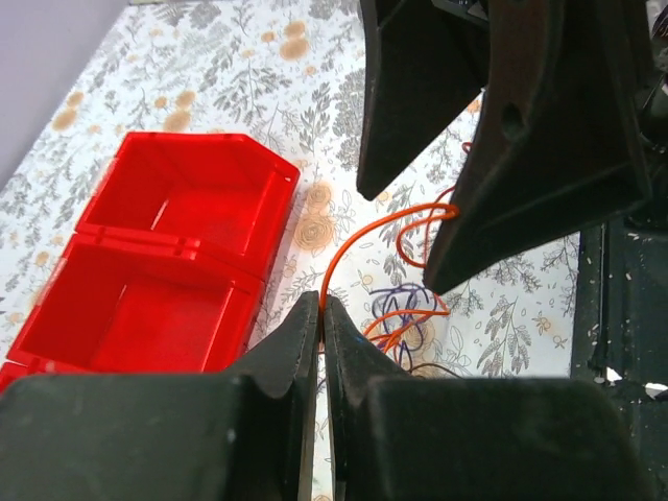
[request] Which would the camera see as farther away: pixel (605,49) or pixel (335,217)?
[reply] Pixel (335,217).
[request] Let me know how far beyond pixel (459,168) pixel (297,36) sits along the viewing direction.
[reply] 5.9in.
[request] depth of pixel (449,110)
[reply] 8.0in.
[request] What's the distance from my viewpoint to pixel (339,350)?
[reply] 3.5in.
[request] How far away from the viewer does pixel (296,292) sit?
[reply] 15.1in.
